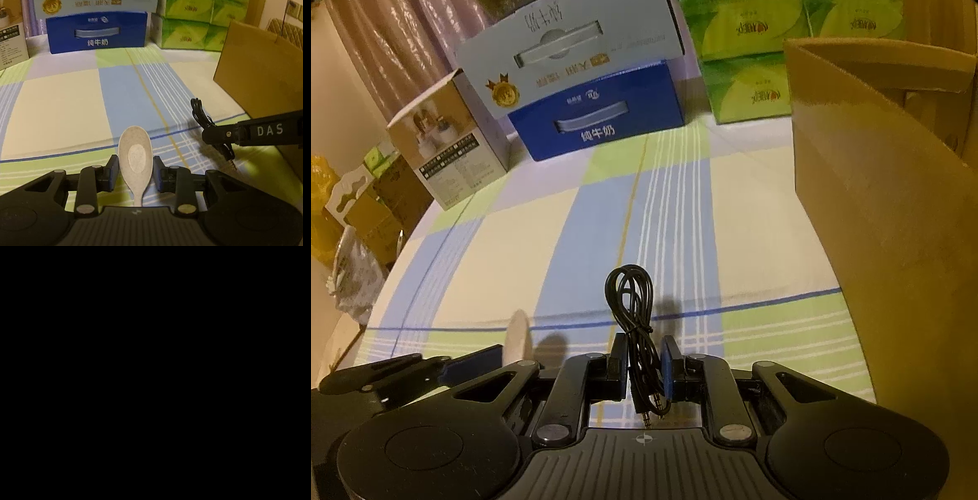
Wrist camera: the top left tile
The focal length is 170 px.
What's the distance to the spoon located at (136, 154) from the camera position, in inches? 6.2
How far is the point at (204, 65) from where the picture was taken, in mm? 372
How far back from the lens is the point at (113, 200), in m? 0.147
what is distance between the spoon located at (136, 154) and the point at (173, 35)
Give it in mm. 335
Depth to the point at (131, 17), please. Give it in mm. 329
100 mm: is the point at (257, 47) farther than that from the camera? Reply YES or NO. YES
